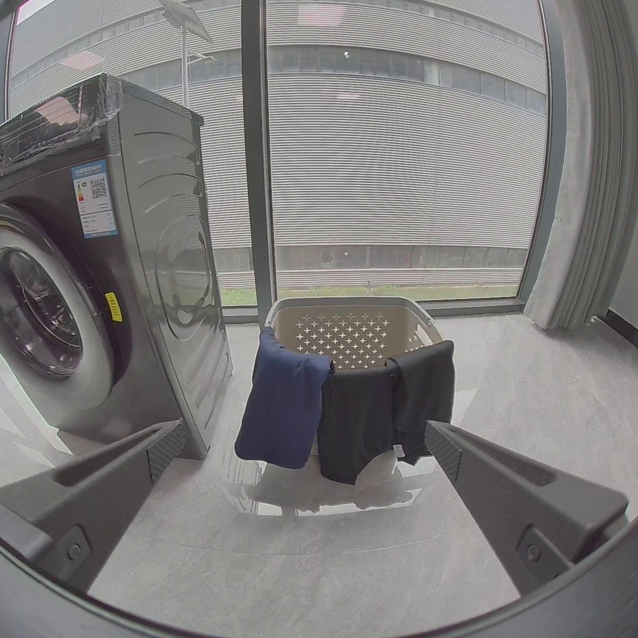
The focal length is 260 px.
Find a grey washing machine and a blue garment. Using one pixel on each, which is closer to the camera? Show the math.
Grey washing machine: at (81, 225), depth ≈ 32.3 cm
Blue garment: at (282, 418), depth ≈ 47.8 cm
Comparison: 32.3 < 47.8
Closer to the camera: grey washing machine
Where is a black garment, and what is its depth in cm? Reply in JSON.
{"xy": [422, 372], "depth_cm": 44.6}
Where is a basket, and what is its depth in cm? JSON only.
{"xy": [358, 332], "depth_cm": 72.2}
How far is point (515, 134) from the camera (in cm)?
91.9
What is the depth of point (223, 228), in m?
1.098
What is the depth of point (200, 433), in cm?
58.2
